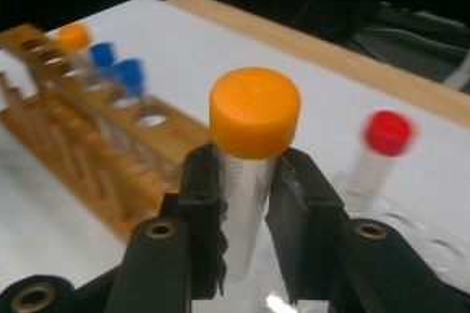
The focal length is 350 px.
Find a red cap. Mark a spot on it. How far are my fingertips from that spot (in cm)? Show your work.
Where the fingertips would meet: pixel (237, 177), depth ≈ 11.2 cm
Red cap: pixel (391, 128), depth ≈ 15.5 cm
Ahead = object depth - fingertip depth = 15.5 - 11.2 = 4.3 cm
Right of the fingertips ≈ 7.1 cm
Down from the fingertips ≈ -1.9 cm
Straight-line distance = √(ahead² + right² + down²) = √(4.3² + 7.1² + (-1.9)²) = 8.5 cm
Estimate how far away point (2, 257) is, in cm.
25.4
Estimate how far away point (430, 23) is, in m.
1.834
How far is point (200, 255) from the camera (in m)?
0.077
